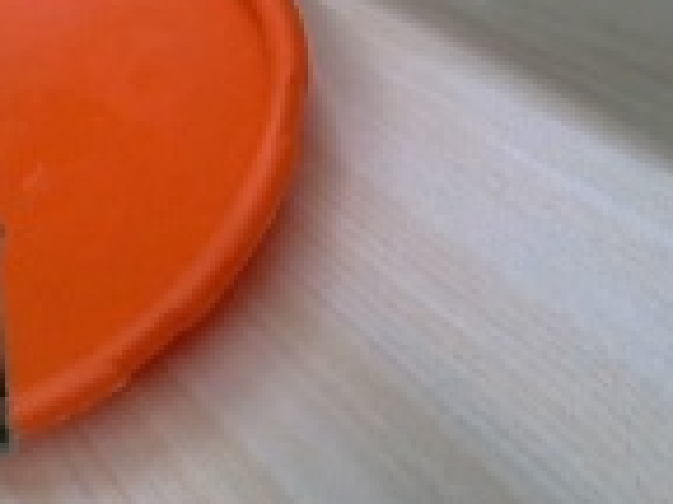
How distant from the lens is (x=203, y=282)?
19.1cm

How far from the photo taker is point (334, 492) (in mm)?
186

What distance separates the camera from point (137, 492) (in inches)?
7.77

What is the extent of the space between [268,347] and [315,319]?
0.036 feet

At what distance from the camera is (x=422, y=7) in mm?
241

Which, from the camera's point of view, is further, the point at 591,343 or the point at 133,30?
the point at 133,30

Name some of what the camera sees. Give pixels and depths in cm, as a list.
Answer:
- orange plate (39, 137): 24.4 cm

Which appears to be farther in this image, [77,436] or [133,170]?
[133,170]

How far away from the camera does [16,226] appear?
0.762 ft

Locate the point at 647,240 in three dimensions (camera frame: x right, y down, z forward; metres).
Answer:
(0.058, -0.002, 0.194)

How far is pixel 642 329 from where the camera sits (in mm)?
186

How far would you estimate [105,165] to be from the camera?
0.765ft

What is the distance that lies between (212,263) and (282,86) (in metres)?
0.042

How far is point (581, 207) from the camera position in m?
0.201

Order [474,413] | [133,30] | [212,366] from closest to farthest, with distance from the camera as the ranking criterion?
[474,413]
[212,366]
[133,30]

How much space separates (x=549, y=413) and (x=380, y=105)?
0.268 ft

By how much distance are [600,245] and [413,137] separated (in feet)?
0.158

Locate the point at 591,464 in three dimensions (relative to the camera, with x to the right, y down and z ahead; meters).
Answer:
(0.043, 0.036, 0.177)
